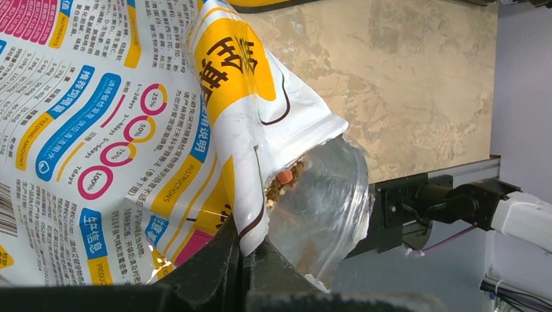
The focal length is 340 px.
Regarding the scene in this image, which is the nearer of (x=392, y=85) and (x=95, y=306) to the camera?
(x=95, y=306)

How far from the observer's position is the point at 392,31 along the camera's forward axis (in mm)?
565

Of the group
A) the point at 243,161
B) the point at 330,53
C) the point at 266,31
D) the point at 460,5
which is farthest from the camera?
the point at 460,5

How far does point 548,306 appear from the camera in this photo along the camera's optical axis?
0.711m

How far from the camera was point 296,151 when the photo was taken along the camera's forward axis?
155 mm

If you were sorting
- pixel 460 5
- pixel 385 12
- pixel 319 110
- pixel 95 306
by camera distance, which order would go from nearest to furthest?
pixel 95 306 < pixel 319 110 < pixel 385 12 < pixel 460 5

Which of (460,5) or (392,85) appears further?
(460,5)

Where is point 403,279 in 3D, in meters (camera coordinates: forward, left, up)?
(0.637, -0.241, -0.234)

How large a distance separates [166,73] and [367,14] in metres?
0.448

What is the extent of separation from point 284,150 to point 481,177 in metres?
0.757

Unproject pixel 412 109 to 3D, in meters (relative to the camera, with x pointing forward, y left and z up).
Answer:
(0.612, -0.244, 0.083)

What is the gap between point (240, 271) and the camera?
0.086m

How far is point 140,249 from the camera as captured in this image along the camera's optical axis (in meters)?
0.157

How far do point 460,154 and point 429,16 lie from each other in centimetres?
28.6

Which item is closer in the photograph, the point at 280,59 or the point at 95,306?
the point at 95,306

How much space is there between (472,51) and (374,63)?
11.39 inches

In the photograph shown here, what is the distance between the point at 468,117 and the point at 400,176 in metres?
0.236

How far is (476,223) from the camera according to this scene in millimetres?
523

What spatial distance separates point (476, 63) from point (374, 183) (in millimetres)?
368

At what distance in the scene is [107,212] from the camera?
151 mm

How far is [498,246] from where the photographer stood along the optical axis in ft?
2.613

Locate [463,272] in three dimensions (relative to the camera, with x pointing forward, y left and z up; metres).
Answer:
(0.749, -0.415, -0.258)

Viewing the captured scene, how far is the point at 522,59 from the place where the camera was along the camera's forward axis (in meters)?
0.717
